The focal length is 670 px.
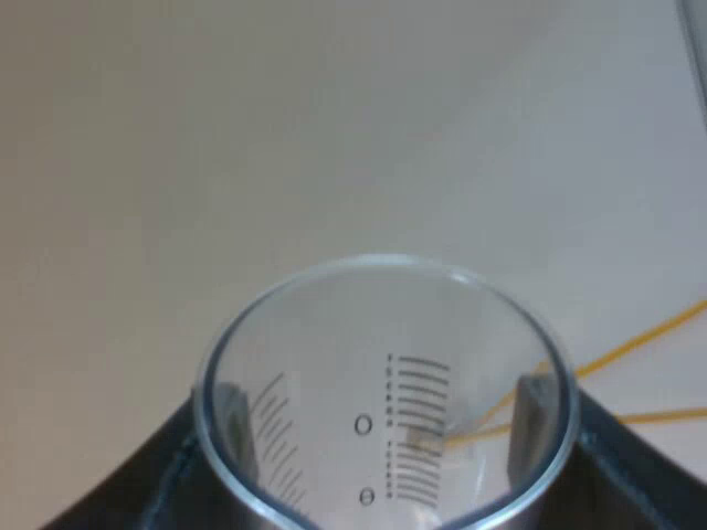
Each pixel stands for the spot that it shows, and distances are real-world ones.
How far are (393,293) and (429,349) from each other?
0.013m

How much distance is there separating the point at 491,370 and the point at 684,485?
0.042 m

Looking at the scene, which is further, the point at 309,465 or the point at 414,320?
the point at 309,465

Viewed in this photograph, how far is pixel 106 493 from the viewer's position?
8.2 cm

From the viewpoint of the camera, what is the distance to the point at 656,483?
8.0cm

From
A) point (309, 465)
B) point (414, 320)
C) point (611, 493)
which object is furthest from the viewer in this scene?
point (309, 465)

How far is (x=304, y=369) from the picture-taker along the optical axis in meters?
0.126

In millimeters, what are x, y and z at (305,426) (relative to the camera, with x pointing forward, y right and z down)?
(134, -11, 29)

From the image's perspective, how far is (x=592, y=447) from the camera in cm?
8.9

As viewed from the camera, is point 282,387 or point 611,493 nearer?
point 611,493

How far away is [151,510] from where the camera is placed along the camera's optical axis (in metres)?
0.078

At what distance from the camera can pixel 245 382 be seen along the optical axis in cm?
11.4

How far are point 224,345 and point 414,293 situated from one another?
34mm

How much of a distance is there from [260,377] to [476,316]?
0.129 feet

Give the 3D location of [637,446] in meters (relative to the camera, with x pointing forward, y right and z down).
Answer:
(0.089, 0.036, 0.022)

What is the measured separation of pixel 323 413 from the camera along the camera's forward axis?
0.135 meters

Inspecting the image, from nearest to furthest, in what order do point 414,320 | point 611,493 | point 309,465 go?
point 611,493 < point 414,320 < point 309,465

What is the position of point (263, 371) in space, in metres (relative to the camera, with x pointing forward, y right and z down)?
(0.118, -0.017, 0.016)

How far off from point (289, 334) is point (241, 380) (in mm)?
12

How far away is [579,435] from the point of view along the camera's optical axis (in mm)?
92

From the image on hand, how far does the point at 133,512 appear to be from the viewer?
0.253ft
